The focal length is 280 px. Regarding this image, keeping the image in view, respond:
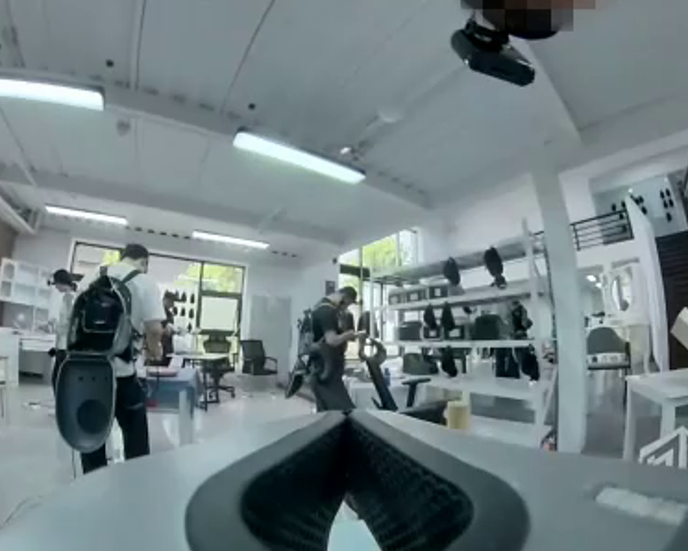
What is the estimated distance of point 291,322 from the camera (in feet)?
18.145

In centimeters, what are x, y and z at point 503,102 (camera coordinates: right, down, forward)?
(129.4, -140.6, 186.0)

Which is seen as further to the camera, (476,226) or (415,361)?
(476,226)

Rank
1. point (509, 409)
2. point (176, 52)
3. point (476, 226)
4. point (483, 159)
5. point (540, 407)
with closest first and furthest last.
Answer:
point (176, 52)
point (540, 407)
point (483, 159)
point (509, 409)
point (476, 226)

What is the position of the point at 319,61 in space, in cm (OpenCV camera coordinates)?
(-17.8, -146.8, 163.8)

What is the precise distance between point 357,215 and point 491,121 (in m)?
2.392

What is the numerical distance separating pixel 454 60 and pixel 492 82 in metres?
0.399

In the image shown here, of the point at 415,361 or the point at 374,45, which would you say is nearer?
the point at 374,45

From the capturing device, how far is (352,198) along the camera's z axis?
3.665m

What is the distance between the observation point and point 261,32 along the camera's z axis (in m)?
1.389

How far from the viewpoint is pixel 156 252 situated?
4612 mm

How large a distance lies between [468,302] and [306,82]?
2399mm

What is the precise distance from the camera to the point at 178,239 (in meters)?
4.819

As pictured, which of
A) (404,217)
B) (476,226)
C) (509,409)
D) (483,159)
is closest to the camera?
(483,159)

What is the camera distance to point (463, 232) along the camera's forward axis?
23.846ft

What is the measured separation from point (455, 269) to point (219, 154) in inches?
104.67

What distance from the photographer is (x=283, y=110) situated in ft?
6.846

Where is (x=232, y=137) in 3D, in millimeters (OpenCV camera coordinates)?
(-939, -1148, 2111)

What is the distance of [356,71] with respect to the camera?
1.713 metres

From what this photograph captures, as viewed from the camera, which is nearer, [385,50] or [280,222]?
[385,50]

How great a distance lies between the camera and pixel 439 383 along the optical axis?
2418mm

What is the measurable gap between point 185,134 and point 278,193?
55.44 inches

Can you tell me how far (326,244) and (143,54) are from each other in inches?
149.31
